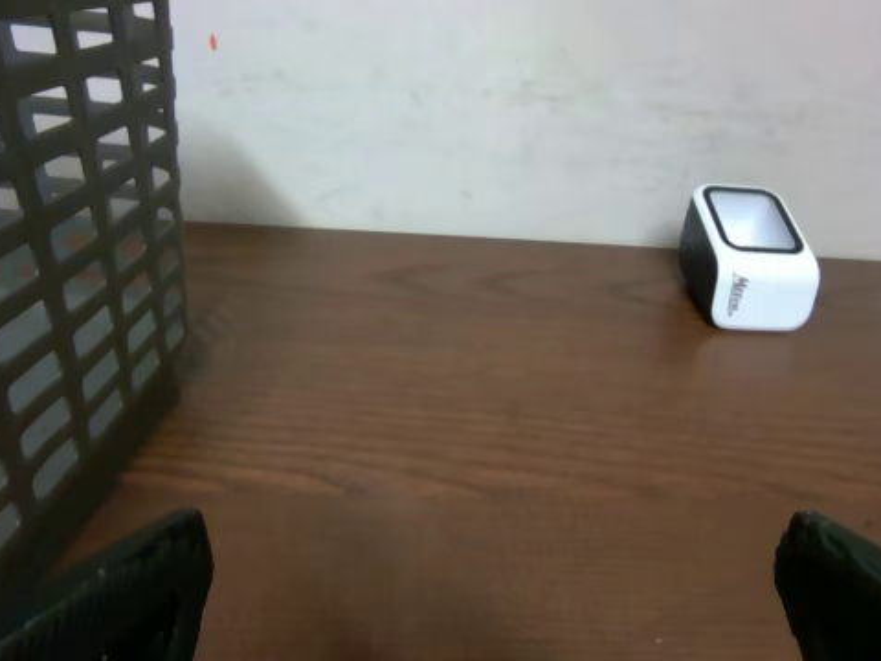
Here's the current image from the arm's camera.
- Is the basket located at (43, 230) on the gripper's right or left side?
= left
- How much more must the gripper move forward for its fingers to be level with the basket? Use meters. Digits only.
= 0.13
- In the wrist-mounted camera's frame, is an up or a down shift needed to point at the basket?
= up
